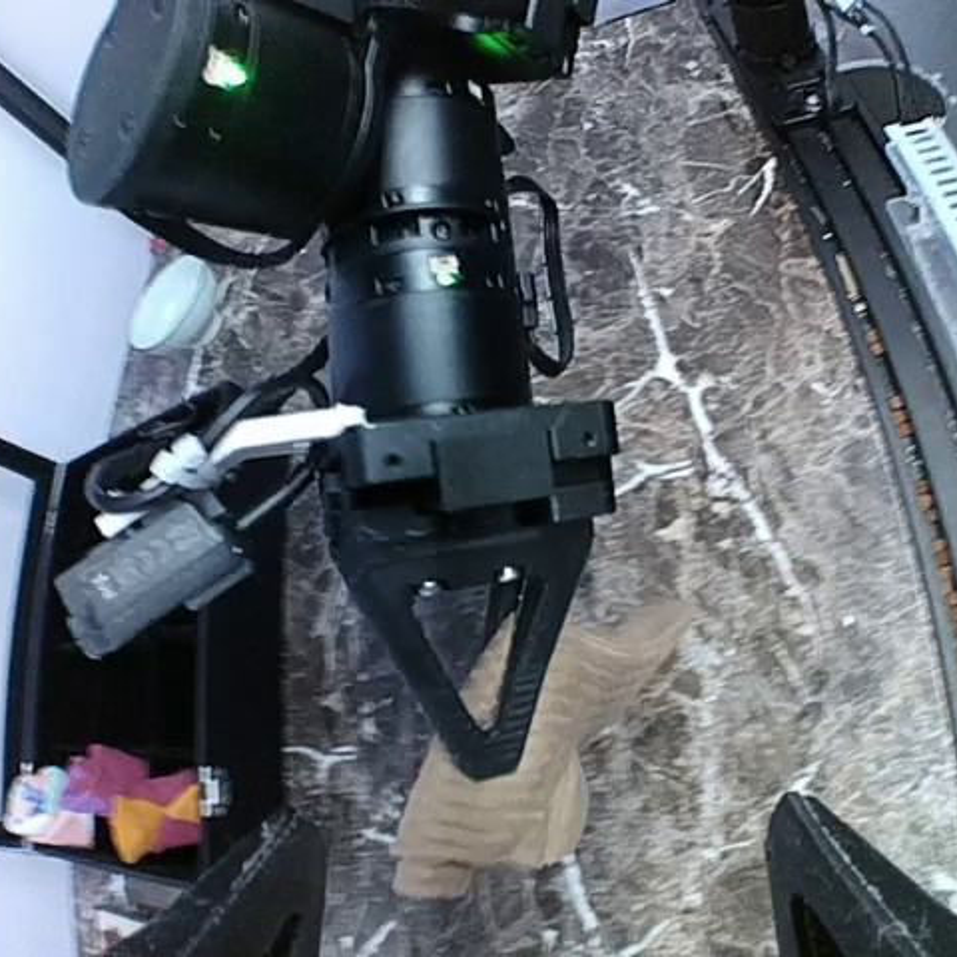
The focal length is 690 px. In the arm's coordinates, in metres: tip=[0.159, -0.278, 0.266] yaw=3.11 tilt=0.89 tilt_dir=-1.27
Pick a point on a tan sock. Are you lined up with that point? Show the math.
Tan sock: at (523, 818)
Going straight down, the gripper lands at: (744, 774)
Gap right in the picture: about -0.049 m
Gap up in the picture: about -0.006 m
Picture right, in the arm's axes = (cos(yaw), sin(yaw)) = (cos(3.11), sin(3.11)) = (-1.000, 0.032)
Picture up, in the arm's axes = (-sin(yaw), cos(yaw)) = (-0.032, -1.000)
Move = gap right * picture right + gap up * picture up = -0.049 * (-1.000, 0.032) + (-0.006) * (-0.032, -1.000) = (0.049, 0.004) m
New position = tip + move = (0.159, -0.278) + (0.049, 0.004) = (0.208, -0.274) m
Length of the move = sqrt(0.049^2 + 0.004^2) = 0.049 m
Lined up (within 0.02 m)? 0.049 >= 0.02, so no
